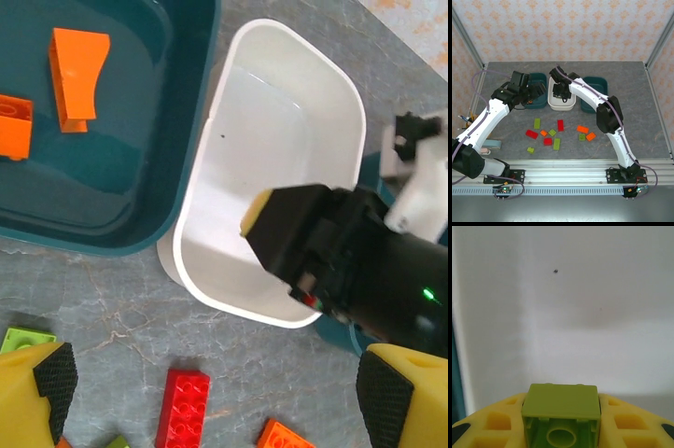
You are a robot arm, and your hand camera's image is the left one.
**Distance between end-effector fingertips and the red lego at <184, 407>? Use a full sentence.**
The red lego at <184, 407> lies roughly 23.1 centimetres from the fingertips.

